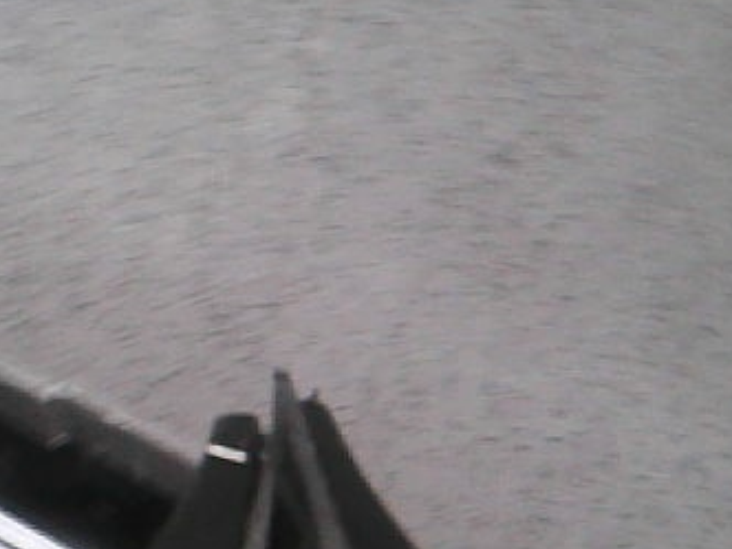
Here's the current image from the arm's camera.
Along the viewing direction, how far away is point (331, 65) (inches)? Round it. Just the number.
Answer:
15
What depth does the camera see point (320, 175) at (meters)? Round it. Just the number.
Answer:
0.37
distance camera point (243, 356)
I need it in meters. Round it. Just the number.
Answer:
0.33
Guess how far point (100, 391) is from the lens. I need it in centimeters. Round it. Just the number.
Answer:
31
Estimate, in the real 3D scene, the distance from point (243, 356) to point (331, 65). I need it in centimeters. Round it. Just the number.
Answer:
12
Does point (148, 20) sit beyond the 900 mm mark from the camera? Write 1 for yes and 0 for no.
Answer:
0
